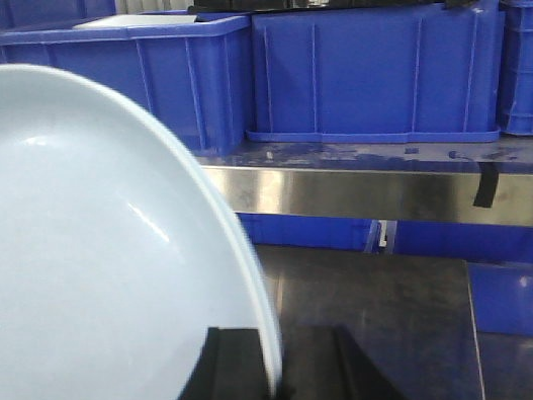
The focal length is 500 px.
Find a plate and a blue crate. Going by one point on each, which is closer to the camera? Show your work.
Plate: at (99, 253), depth ≈ 15.9 cm
Blue crate: at (393, 73), depth ≈ 66.7 cm
Comparison: 15.9 < 66.7
Closer to the camera: plate
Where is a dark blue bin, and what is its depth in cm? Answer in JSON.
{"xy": [187, 73], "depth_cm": 63.3}
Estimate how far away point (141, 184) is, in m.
0.150
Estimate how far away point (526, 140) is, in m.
0.648
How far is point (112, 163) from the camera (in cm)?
15.3
